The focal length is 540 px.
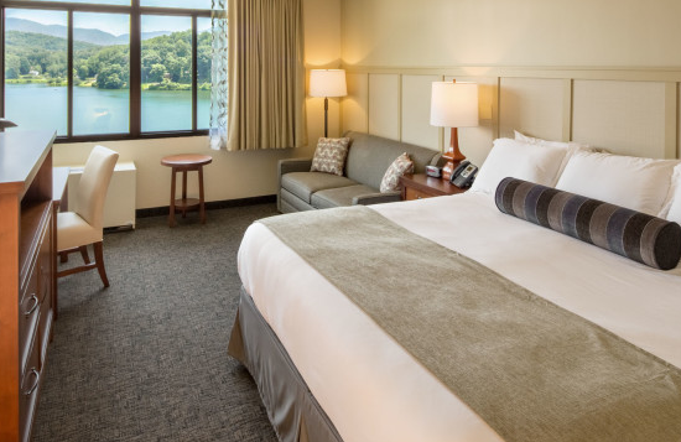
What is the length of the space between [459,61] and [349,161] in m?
1.58

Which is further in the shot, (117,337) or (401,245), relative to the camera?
(117,337)

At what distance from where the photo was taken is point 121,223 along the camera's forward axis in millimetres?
5208

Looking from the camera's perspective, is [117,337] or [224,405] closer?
[224,405]

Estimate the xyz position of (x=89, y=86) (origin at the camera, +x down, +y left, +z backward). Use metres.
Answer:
(-1.35, 2.51, -5.39)

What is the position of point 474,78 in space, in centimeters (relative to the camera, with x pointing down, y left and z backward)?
(-109, -103, -427)

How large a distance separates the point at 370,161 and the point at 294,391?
351 cm

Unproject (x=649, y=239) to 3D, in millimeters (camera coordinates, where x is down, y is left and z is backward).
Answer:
(74, -1195, -2162)

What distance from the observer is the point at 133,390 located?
253 cm

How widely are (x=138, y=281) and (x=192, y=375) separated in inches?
59.7

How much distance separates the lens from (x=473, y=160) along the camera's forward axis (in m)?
4.38

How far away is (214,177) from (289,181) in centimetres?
102

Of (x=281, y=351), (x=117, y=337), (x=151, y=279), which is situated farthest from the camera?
(x=151, y=279)

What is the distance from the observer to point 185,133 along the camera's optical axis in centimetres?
585

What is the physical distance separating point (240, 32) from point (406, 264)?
14.0 ft

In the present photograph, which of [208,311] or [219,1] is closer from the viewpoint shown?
[208,311]

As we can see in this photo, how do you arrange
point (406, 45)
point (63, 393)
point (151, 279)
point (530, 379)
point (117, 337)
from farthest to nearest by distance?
point (406, 45)
point (151, 279)
point (117, 337)
point (63, 393)
point (530, 379)

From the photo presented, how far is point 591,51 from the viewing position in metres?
3.36

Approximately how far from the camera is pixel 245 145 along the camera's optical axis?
5833 millimetres

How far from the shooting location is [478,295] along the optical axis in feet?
6.08

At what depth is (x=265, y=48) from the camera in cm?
578

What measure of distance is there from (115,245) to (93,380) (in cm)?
241

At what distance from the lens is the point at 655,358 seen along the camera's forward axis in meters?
1.45
